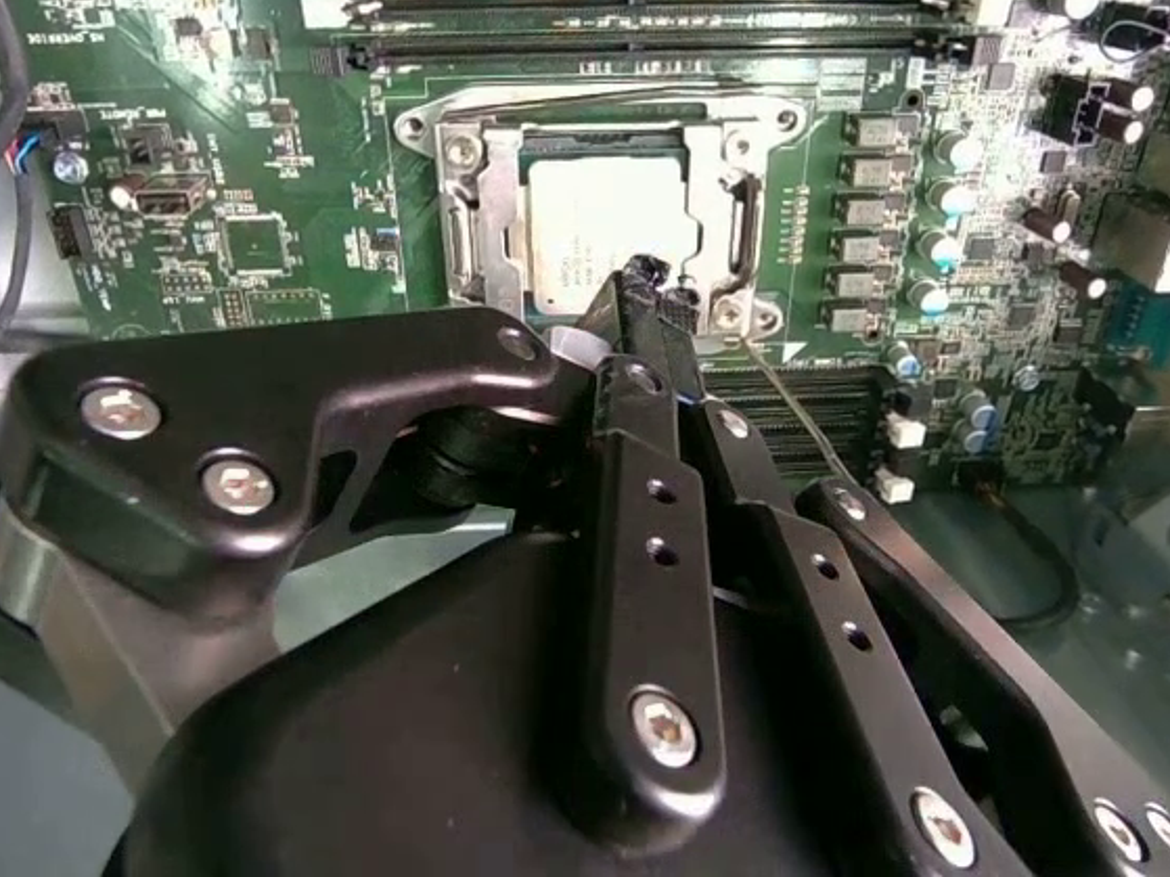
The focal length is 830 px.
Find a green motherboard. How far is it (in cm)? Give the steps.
Location: (381, 91)
Opposite edges: (51, 176), (1133, 176)
Apparent size = 1133 - 51 = 1082 px
Real size ~ 28.0 cm
Depth = focal length * real size / apparent size = 830 * 28.0 / 1082 = 21.5 cm
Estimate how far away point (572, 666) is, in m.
0.070
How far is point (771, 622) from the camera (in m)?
0.091
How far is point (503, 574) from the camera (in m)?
0.082
